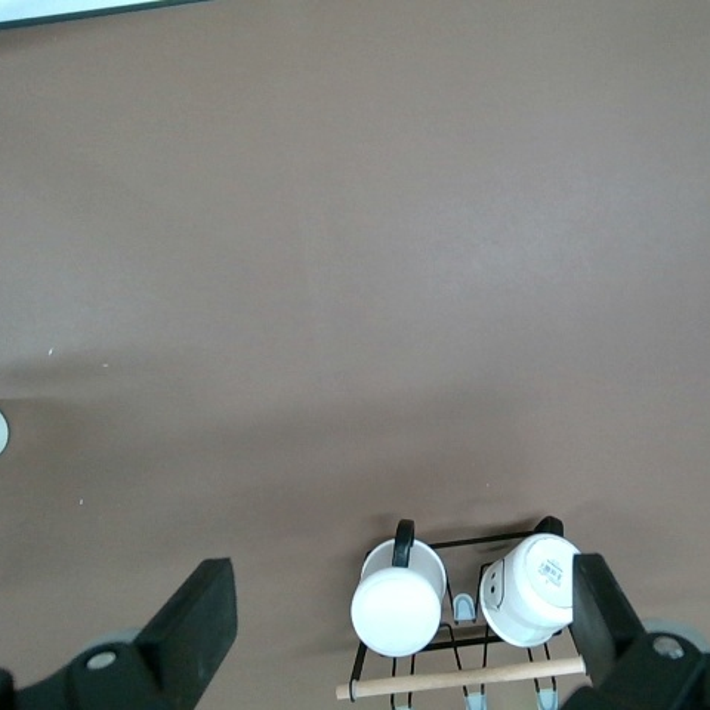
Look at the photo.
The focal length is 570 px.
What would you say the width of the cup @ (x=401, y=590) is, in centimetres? about 8.3 cm
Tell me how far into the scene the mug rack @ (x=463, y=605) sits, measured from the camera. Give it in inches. about 22.6 in
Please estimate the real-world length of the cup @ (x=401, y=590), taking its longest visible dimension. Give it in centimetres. about 12.4 cm
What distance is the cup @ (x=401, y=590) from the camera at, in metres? about 0.554 m
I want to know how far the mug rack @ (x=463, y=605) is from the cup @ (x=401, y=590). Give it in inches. about 2.7 in
